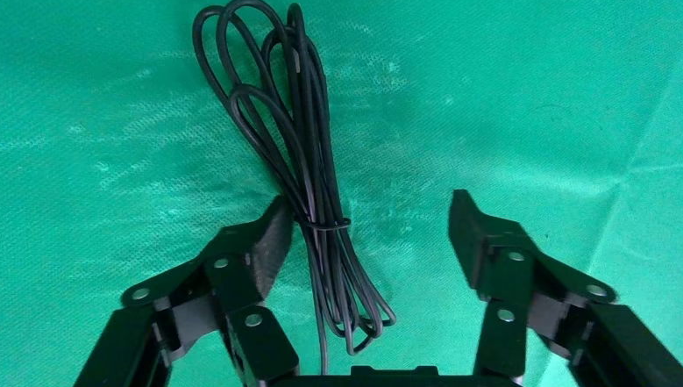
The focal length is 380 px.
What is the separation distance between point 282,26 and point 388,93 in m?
0.049

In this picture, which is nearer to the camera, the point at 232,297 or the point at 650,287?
the point at 232,297

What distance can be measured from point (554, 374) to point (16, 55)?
0.316 meters

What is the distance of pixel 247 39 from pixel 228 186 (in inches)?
2.20

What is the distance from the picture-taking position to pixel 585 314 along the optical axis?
94mm

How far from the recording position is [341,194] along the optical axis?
0.166m

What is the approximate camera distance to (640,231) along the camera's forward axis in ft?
0.733

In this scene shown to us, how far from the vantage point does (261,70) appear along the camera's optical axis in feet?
0.451

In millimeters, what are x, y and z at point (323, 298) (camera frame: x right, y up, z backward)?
(-8, -47, -170)

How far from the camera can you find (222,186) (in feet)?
0.499

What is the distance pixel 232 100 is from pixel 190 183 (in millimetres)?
37

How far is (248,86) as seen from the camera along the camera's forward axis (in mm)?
135

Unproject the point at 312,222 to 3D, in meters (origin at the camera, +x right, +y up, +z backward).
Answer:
(-0.011, -0.012, -0.154)

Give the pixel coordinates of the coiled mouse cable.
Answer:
[299, 157]

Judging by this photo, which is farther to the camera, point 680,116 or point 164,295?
point 680,116

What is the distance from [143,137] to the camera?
139mm

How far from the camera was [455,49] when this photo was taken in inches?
6.19

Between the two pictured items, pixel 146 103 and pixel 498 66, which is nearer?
pixel 146 103
